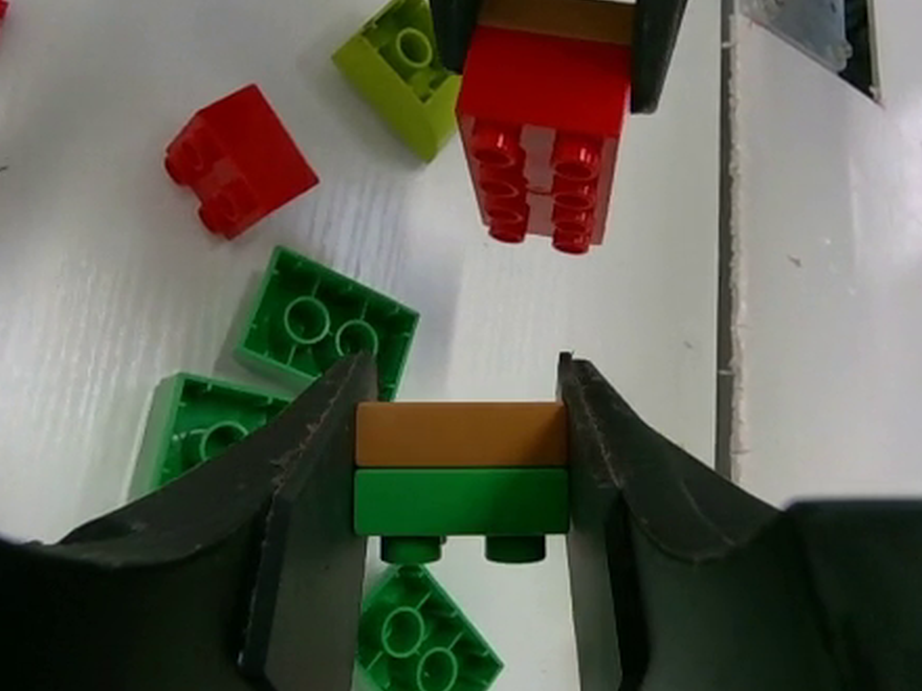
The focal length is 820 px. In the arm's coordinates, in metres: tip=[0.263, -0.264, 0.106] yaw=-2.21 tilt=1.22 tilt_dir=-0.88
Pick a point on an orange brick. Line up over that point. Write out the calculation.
Orange brick: pixel (401, 434)
Going straight down, the gripper lands at: (279, 428)
Error right in the image ~ -0.022 m, after correcting for the viewing angle (in raw pixels, the point is right of the landing spot)
Error up in the image ~ -0.012 m
Image right, in the arm's axes = (cos(yaw), sin(yaw)) = (cos(-2.21), sin(-2.21)) = (-0.597, -0.803)
Image up, in the arm's axes = (-sin(yaw), cos(yaw)) = (0.803, -0.597)
Move = error right * image right + error up * image up = -0.022 * (-0.597, -0.803) + (-0.012) * (0.803, -0.597) = (0.003, 0.025) m
New position = tip + move = (0.263, -0.264) + (0.003, 0.025) = (0.266, -0.239) m
Distance to move = sqrt(0.003**2 + 0.025**2) = 0.025 m
Lined up already (within 0.02 m)? 0.025 >= 0.02, so no
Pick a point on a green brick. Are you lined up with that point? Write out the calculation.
Green brick: pixel (313, 317)
Going straight down, the gripper lands at: (279, 428)
Error right in the image ~ 0.002 m
Error up in the image ~ 0.030 m
Image right, in the arm's axes = (cos(yaw), sin(yaw)) = (cos(-2.21), sin(-2.21)) = (-0.597, -0.803)
Image up, in the arm's axes = (-sin(yaw), cos(yaw)) = (0.803, -0.597)
Move = error right * image right + error up * image up = 0.002 * (-0.597, -0.803) + 0.030 * (0.803, -0.597) = (0.023, -0.020) m
New position = tip + move = (0.263, -0.264) + (0.023, -0.020) = (0.286, -0.284) m
Distance to move = sqrt(0.023**2 + (-0.020)**2) = 0.030 m
Lined up (within 0.02 m)? 0.030 >= 0.02, so no
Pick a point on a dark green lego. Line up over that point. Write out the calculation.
Dark green lego: pixel (424, 658)
Going straight down, the gripper lands at: (279, 428)
Error right in the image ~ 0.038 m
Error up in the image ~ -0.061 m
Image right, in the arm's axes = (cos(yaw), sin(yaw)) = (cos(-2.21), sin(-2.21)) = (-0.597, -0.803)
Image up, in the arm's axes = (-sin(yaw), cos(yaw)) = (0.803, -0.597)
Move = error right * image right + error up * image up = 0.038 * (-0.597, -0.803) + (-0.061) * (0.803, -0.597) = (-0.072, 0.006) m
New position = tip + move = (0.263, -0.264) + (-0.072, 0.006) = (0.191, -0.258) m
Distance to move = sqrt((-0.072)**2 + 0.006**2) = 0.072 m
Lined up already (within 0.02 m)? 0.072 >= 0.02, so no
